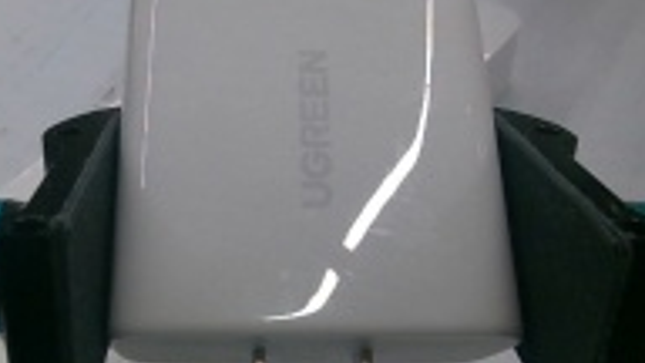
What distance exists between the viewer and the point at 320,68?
0.08 metres

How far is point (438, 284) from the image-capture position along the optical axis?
0.252 feet

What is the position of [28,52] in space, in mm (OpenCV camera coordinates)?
(-128, -56, 302)

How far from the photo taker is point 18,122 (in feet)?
0.90

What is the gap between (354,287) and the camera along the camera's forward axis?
7.6 centimetres

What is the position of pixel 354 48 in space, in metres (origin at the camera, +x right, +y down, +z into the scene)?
(0.003, -0.015, 0.085)

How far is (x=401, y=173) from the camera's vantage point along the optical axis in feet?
0.26

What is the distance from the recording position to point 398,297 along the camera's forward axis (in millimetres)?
76

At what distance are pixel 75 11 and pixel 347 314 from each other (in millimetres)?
286

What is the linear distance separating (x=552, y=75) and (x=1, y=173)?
0.21 metres

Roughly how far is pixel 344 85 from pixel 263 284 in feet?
0.08

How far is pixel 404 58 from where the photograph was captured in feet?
0.28

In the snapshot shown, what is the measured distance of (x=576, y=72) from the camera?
0.29m

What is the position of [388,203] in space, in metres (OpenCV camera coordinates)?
(0.007, 0.002, 0.079)

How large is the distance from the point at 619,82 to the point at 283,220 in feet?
0.78

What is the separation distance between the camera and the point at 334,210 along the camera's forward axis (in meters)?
0.08

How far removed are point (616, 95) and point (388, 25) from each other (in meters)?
0.22
